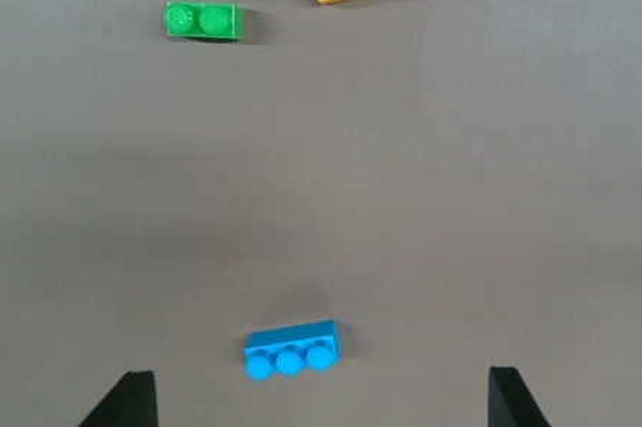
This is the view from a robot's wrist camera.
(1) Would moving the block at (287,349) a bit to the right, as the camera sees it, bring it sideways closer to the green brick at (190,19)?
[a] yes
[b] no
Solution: b
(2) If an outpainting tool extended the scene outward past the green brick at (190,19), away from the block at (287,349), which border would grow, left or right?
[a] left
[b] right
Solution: a
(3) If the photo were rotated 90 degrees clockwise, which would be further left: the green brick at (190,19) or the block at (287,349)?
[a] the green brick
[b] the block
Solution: b
